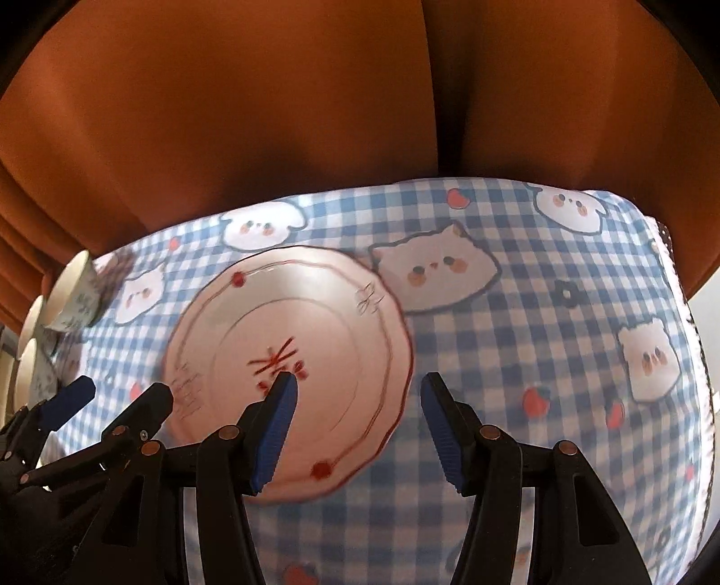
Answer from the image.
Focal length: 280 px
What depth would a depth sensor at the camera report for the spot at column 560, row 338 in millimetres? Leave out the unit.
168
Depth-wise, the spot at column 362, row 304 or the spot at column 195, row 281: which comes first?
spot at column 362, row 304
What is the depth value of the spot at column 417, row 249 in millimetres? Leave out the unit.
229
